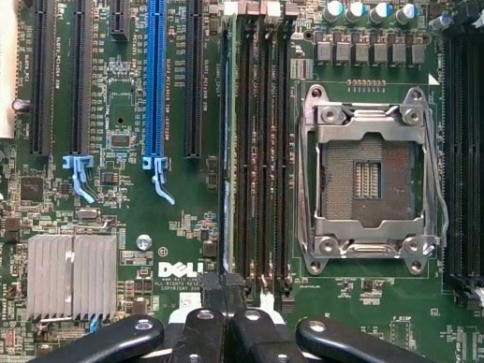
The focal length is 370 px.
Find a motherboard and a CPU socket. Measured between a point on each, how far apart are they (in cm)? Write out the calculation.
Motherboard: at (193, 100), depth ≈ 19.6 cm
CPU socket: at (368, 194), depth ≈ 20.1 cm
Gap in the image plane ≈ 10.8 cm
Depth gap = 20.1 − 19.6 = 0.5 cm
Straight-line distance = √(gap in the image plane² + depth gap²) = √(10.8² + 0.5²) = 10.8 cm
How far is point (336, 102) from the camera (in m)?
0.204
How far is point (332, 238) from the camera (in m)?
0.196
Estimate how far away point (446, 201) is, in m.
0.201
